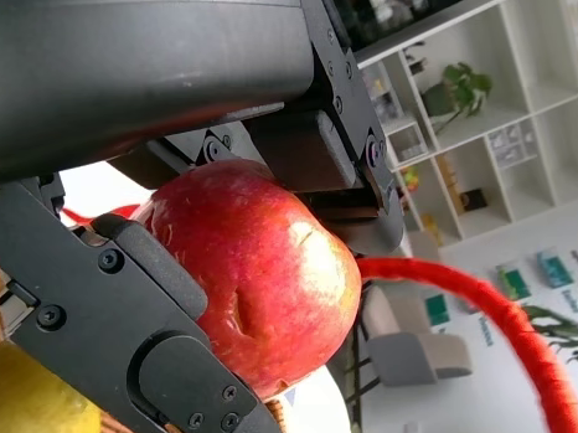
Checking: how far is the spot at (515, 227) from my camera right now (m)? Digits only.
3.64
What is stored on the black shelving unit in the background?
The shelving unit is white, not black, and it holds a plant and various small items.
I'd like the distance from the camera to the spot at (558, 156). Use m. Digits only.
3.60
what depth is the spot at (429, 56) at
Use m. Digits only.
3.53
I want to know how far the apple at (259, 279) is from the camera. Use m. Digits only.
0.13
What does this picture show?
A dark robotic gripper holds a round fruit in a bright room with white shelves and a grey chair in the background.
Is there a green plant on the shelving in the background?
Yes, there is.
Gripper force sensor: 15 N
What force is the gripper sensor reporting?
15 N
